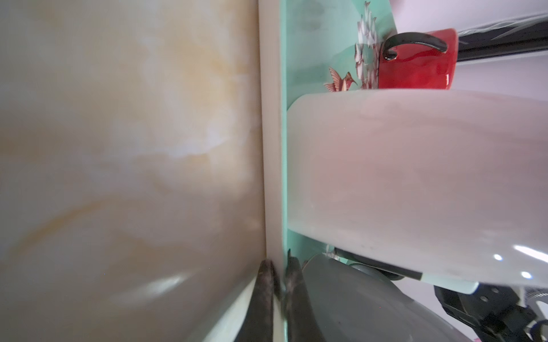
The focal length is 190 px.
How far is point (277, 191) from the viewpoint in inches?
3.56

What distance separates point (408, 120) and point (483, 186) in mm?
32

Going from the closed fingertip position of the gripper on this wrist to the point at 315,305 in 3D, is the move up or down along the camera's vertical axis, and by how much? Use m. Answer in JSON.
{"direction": "down", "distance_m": 0.025}

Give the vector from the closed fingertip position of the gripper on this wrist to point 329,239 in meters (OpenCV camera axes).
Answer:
(0.027, -0.015, 0.002)

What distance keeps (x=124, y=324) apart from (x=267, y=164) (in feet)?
0.224

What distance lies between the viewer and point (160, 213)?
5.6 cm

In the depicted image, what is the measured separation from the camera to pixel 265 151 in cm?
8.9

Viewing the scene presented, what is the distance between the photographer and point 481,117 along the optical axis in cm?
6.6

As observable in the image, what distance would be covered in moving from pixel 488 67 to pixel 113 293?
72.0cm

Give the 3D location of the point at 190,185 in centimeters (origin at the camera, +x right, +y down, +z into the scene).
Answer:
(-2.8, 0.7, 6.3)

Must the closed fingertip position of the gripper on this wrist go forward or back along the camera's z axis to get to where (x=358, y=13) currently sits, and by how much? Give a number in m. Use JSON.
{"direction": "forward", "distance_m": 0.076}

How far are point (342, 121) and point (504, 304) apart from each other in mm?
401

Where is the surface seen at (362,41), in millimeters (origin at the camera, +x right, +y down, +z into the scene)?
(85, -114, 191)

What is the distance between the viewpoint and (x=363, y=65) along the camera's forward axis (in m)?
0.204

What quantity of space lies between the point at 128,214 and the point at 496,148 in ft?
0.375

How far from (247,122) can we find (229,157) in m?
0.016

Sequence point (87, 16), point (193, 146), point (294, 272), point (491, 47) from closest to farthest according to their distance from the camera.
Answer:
point (87, 16) < point (193, 146) < point (294, 272) < point (491, 47)

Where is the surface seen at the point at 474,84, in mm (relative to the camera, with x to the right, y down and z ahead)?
(489, -182, 473)

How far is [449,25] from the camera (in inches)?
15.42

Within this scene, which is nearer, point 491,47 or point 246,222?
point 246,222

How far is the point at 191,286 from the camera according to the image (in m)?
0.069

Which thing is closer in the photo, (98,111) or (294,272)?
(98,111)

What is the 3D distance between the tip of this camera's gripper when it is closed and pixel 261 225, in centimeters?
2.2

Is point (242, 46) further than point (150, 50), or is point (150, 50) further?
point (242, 46)

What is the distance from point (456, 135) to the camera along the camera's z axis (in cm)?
6.7

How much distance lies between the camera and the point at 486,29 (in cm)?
41.2

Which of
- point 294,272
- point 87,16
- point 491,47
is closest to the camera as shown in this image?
point 87,16
